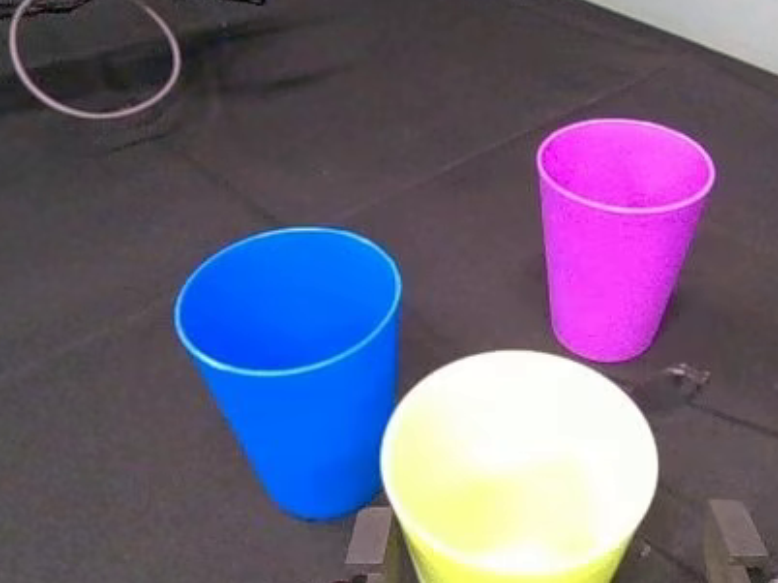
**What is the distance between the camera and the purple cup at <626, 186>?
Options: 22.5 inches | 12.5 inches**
12.5 inches

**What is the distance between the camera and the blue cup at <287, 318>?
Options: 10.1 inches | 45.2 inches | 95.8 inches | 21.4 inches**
10.1 inches

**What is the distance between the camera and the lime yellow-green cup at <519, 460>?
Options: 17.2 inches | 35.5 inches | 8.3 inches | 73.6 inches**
8.3 inches

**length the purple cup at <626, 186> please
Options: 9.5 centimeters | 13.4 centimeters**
9.5 centimeters

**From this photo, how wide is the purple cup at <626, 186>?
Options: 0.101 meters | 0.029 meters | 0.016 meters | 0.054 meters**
0.054 meters

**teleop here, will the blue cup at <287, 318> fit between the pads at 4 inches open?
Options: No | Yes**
Yes

